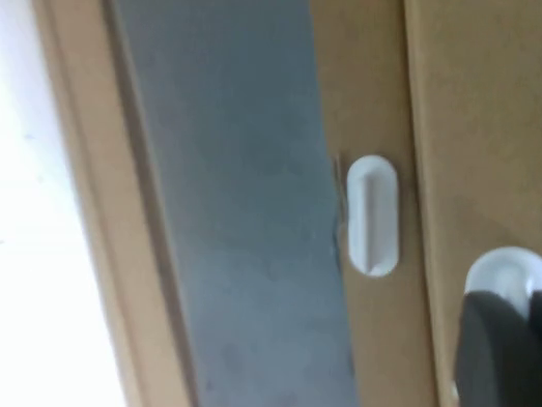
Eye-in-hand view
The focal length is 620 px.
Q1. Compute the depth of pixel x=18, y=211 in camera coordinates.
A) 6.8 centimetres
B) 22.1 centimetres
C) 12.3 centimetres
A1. B

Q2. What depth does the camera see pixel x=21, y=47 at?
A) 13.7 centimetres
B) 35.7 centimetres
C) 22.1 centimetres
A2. C

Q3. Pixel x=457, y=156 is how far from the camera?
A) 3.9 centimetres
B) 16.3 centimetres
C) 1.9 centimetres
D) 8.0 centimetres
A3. B

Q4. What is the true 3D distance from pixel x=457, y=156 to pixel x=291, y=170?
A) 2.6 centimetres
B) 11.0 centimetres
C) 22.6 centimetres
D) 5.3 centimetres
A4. D

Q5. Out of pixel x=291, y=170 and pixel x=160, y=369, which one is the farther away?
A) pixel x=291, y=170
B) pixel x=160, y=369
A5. B

